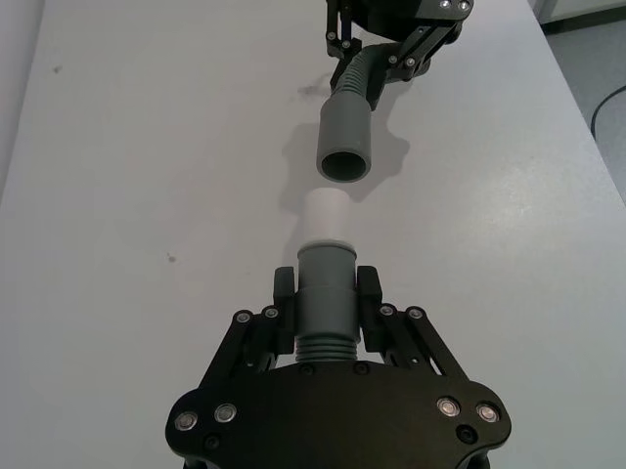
Q1. Estimate how far from the lens the spot at <424, 334> is. [inches] No need to be exact. Digits only.
A1. 5

Q2. Let me know the depth of the spot at <160, 314>. [inches] No need to be exact. Digits only.
A2. 10

Q3. What is the Euclidean distance between the spot at <424, 334> and the spot at <135, 243>, in inches? No need to be exact. Digits only.
A3. 9

Q4. What's the depth of the spot at <184, 256> in this frame, in inches? No need to be exact. Digits only.
A4. 11

Q5. Let me know the depth of the spot at <135, 243>. [inches] No need to be exact. Digits only.
A5. 11

Q6. the depth at the spot at <203, 319>, in inches? No need to be exact. Digits only.
A6. 10

